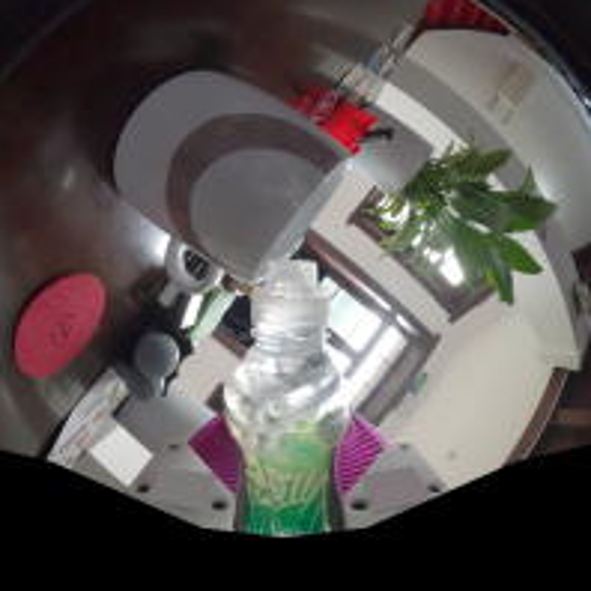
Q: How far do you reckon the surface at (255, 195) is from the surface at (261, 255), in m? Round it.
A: 0.02 m
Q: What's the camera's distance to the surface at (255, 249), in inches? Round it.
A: 4 in
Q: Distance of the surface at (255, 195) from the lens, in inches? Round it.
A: 3 in
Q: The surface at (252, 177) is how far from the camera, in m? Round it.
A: 0.08 m
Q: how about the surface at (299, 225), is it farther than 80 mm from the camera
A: Yes
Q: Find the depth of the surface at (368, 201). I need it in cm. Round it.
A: 314 cm
